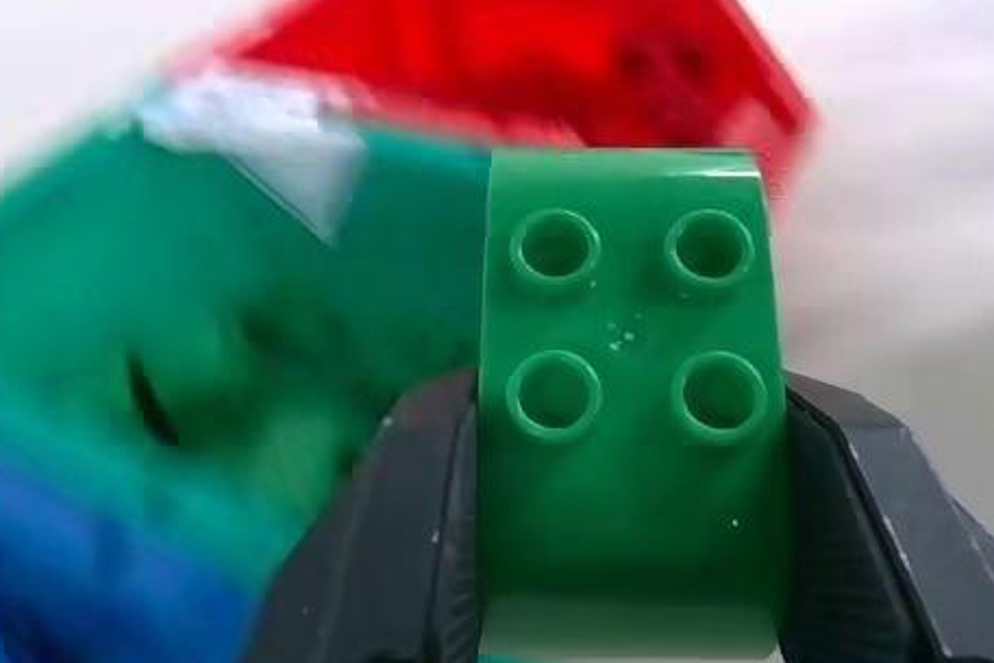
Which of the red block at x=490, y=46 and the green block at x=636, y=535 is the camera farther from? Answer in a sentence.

The red block sits farther back.

